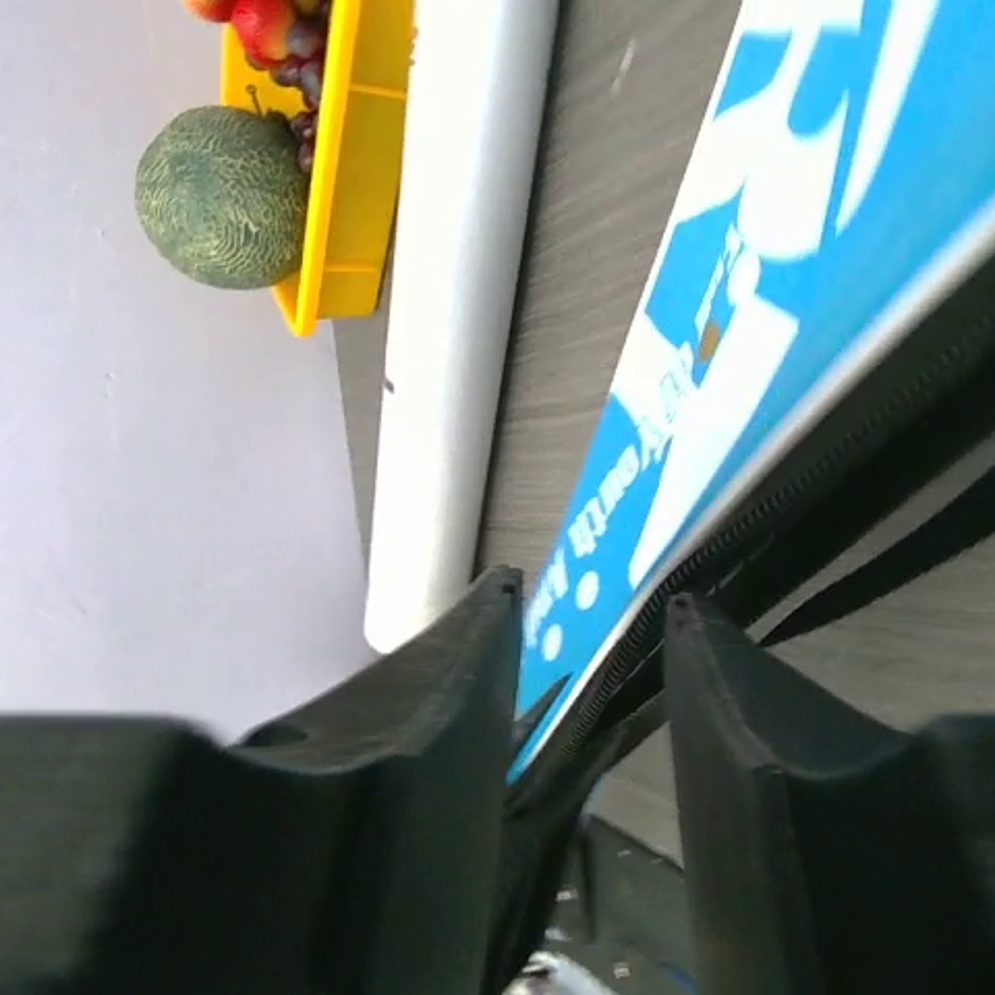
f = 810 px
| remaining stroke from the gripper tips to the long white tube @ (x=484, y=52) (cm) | 29.6 |
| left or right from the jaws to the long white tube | left |
